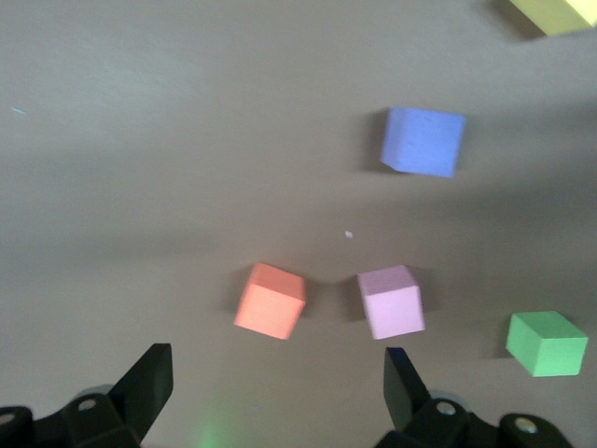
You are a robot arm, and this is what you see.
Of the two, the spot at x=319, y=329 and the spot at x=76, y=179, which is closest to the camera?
spot at x=76, y=179

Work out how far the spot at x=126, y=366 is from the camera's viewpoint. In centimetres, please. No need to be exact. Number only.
52

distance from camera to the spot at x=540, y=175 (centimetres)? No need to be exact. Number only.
44

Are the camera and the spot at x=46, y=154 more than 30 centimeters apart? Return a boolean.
True

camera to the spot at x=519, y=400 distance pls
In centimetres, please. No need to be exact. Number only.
56

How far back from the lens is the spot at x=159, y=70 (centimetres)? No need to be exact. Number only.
38

